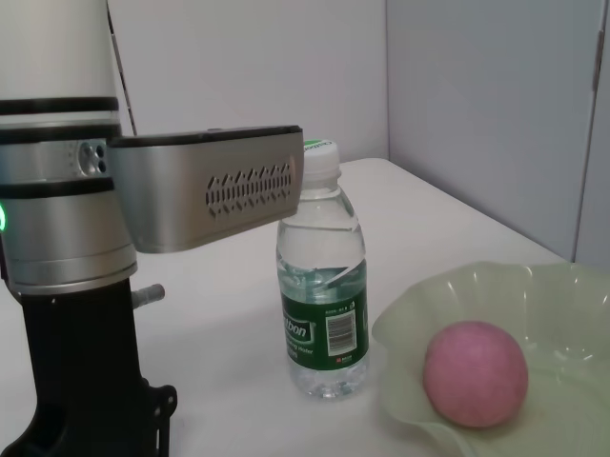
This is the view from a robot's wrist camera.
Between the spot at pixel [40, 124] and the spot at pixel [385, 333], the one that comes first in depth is the spot at pixel [40, 124].
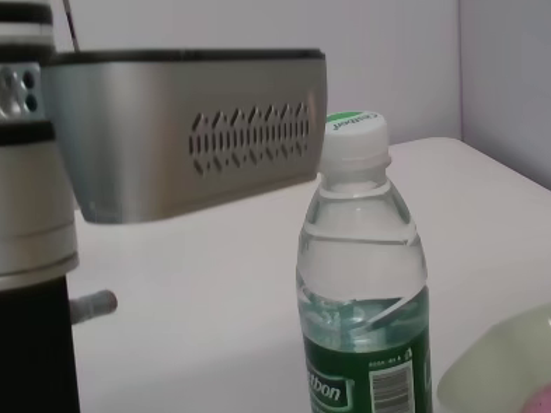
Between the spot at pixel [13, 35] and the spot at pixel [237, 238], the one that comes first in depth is the spot at pixel [13, 35].
